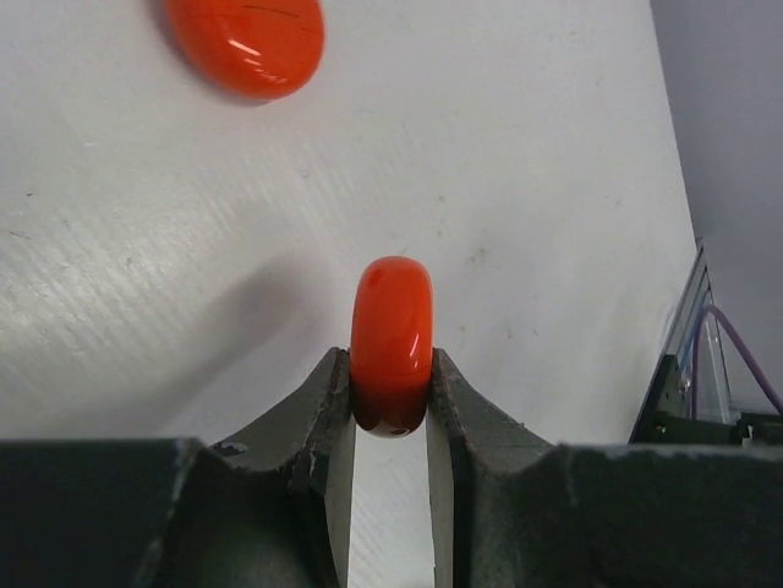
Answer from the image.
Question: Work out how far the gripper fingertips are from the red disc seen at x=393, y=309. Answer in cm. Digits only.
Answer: 3.7

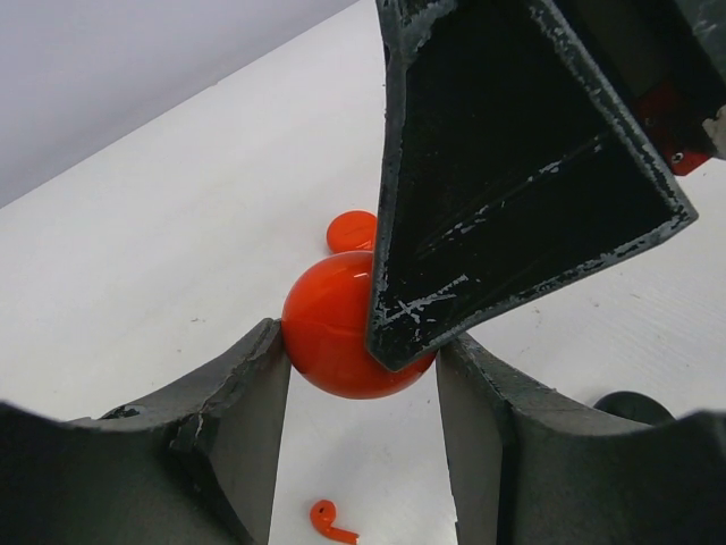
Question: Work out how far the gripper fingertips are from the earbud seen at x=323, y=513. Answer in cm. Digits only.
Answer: 16.5

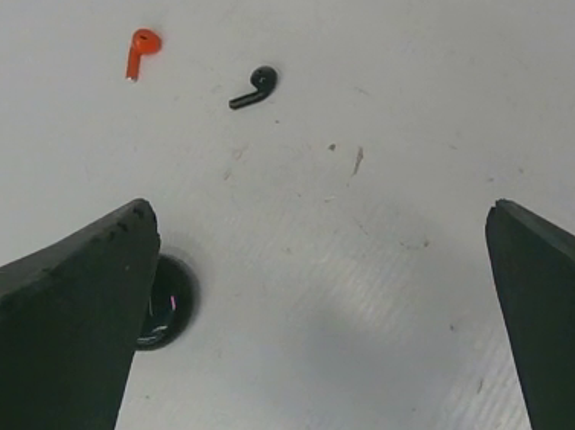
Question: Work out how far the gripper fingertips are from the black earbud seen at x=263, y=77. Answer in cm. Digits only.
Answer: 20.0

